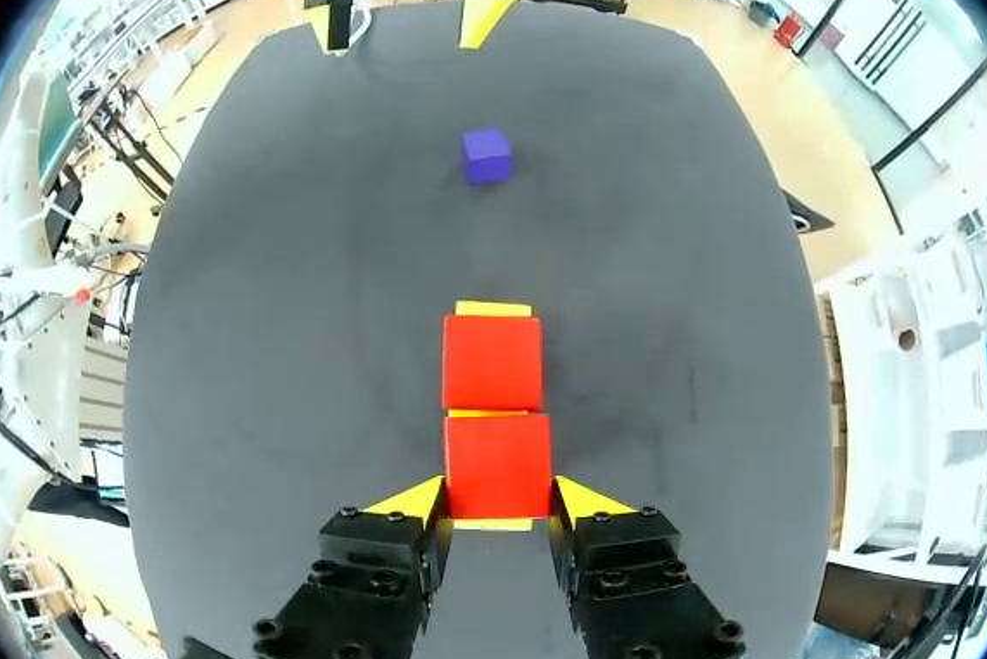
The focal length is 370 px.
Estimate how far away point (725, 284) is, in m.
0.262
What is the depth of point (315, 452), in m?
0.208
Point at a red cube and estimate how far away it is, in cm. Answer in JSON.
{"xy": [495, 455], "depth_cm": 10.5}
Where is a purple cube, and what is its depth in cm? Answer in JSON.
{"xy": [488, 154], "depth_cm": 23.3}
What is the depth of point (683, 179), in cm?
28.3
